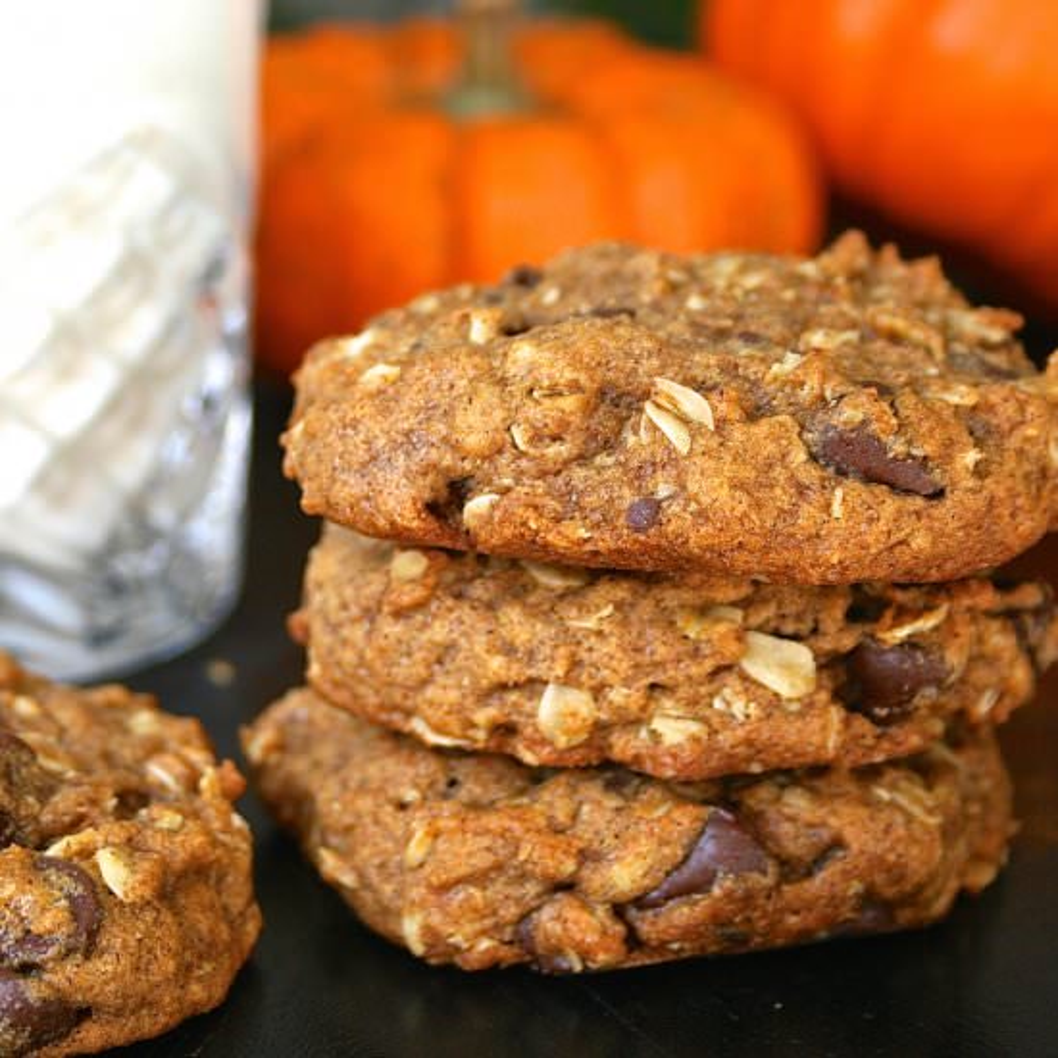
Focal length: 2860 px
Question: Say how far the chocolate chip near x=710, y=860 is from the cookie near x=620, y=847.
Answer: 0.8 centimetres

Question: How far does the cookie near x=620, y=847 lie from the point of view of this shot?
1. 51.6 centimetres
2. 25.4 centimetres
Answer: 2. 25.4 centimetres

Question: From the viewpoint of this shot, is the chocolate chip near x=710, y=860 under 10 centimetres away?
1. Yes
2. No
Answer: 2. No

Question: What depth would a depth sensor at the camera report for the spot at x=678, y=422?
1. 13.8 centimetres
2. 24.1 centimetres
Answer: 2. 24.1 centimetres

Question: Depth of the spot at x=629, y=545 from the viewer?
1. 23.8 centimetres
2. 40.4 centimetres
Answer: 1. 23.8 centimetres

